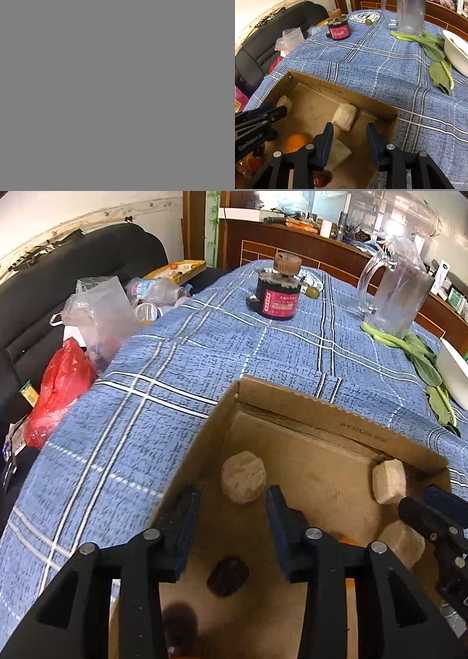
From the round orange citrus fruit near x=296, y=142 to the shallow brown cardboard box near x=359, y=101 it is 9.8 centimeters.
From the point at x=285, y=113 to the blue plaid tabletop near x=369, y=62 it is 17.9 centimeters.
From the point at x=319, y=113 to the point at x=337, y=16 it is 23.7 centimeters.
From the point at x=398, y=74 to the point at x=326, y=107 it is 12.5 centimeters.
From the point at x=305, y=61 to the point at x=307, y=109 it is 11.6 centimeters.
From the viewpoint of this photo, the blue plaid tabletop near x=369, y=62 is 21.2 centimeters away.
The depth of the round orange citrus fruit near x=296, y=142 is 11.9 centimeters.
